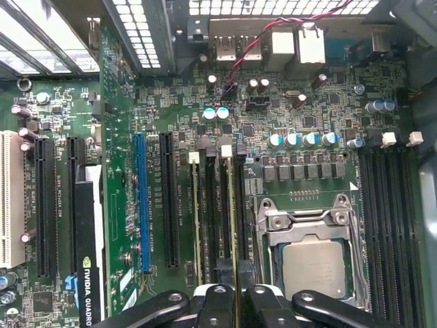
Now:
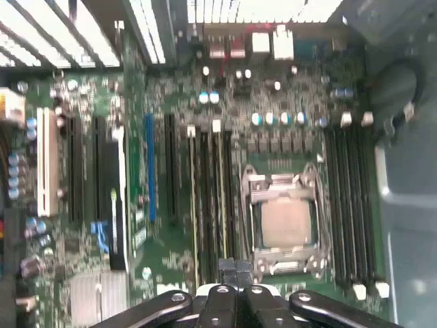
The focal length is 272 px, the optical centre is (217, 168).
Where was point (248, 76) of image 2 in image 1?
[265, 84]
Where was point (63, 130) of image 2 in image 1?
[31, 155]
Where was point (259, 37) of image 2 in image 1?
[280, 36]
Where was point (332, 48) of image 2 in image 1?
[372, 49]
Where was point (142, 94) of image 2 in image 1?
[130, 109]
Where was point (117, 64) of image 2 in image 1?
[99, 71]
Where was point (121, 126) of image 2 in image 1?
[98, 162]
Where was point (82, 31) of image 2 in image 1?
[44, 28]
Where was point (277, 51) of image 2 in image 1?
[303, 53]
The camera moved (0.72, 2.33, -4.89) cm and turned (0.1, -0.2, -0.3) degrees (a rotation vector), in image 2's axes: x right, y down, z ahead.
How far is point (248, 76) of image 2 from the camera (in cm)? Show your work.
Match in image 1: (265, 84)
Lens distortion: small
Corrected for the turn = (265, 84) rotated by (-0.1, 0.2, 0.3) degrees = (266, 85)
Shift in x = 266 - 248 = 18 px
Pixels from centre = 266 - 217 = 49 px
Depth = (focal length · move right - pixels from centre · move ahead) / shift = (272 · 0.72 - 49 · (-4.89)) / 18 = (195.84 - (-239.61)) / 18 = 435.45 / 18 = 24.2 cm
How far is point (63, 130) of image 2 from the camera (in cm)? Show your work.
Match in image 1: (31, 155)
Lens distortion: small
Corrected for the turn = (31, 155) rotated by (-0.1, 0.2, 0.3) degrees = (32, 155)
Shift in x = 32 - 63 = -31 px
Pixels from centre = 32 - 217 = -185 px
Depth = (focal length · move right - pixels from centre · move ahead) / shift = (272 · 0.72 - (-185) · (-4.89)) / (-31) = (195.84 - 904.65) / (-31) = -708.81 / (-31) = 22.9 cm
